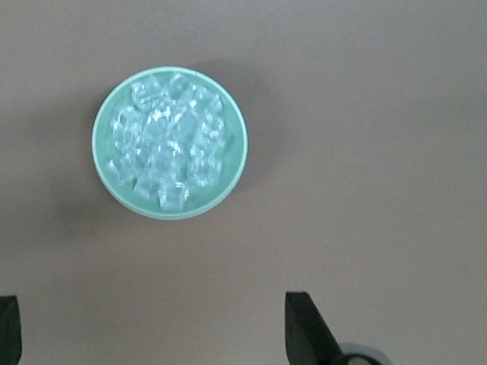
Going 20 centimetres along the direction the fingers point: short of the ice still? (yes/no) Yes.
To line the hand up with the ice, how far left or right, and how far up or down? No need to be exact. 0 centimetres to the right and 3 centimetres up.
